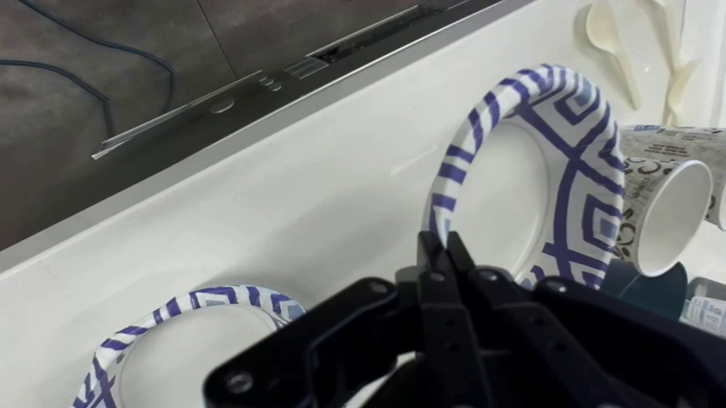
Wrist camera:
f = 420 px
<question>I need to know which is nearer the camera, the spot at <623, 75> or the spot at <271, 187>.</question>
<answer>spot at <271, 187></answer>
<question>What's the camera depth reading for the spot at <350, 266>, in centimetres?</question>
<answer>31.5</answer>
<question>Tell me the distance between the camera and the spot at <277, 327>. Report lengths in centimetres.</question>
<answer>28.7</answer>
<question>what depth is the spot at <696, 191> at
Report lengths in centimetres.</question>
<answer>29.0</answer>
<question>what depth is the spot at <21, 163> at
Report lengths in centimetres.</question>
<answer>87.2</answer>
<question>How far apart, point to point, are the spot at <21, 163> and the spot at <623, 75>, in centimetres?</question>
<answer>107.5</answer>
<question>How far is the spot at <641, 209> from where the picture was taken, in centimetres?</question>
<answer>27.6</answer>
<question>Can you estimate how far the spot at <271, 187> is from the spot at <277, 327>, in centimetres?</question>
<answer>9.8</answer>
